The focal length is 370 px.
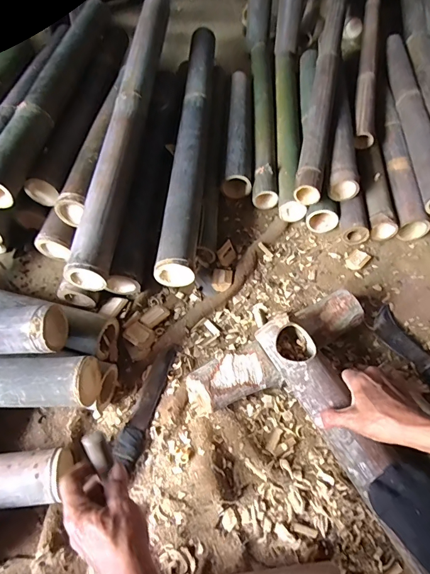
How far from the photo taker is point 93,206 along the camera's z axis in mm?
672

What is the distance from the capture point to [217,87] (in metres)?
0.968

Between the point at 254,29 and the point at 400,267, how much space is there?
0.887 m

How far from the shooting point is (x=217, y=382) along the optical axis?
59.8 centimetres

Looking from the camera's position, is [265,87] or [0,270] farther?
[265,87]

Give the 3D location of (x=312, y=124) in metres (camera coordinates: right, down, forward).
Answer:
(0.215, -0.357, 0.819)

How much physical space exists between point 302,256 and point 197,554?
56.3 centimetres

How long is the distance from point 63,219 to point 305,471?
25.24 inches

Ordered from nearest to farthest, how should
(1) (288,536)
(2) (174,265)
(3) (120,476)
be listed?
1. (3) (120,476)
2. (1) (288,536)
3. (2) (174,265)

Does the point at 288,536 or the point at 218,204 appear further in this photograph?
the point at 218,204

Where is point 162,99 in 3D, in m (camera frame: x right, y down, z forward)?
(-0.128, -0.457, 0.907)

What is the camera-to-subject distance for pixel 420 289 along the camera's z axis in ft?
2.467

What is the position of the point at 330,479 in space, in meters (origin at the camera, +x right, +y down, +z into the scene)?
(0.177, 0.295, 0.571)

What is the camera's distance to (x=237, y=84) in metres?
1.014

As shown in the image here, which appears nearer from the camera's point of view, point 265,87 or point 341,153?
point 341,153

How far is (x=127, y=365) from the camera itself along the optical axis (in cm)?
67.4

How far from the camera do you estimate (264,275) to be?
2.547 ft

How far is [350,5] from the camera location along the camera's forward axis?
1164mm

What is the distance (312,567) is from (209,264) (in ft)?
1.722

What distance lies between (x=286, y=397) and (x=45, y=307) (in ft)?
1.367

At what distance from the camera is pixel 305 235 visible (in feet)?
2.735

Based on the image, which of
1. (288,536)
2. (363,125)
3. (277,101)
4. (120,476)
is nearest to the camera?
(120,476)

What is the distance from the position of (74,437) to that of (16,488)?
10.2 centimetres
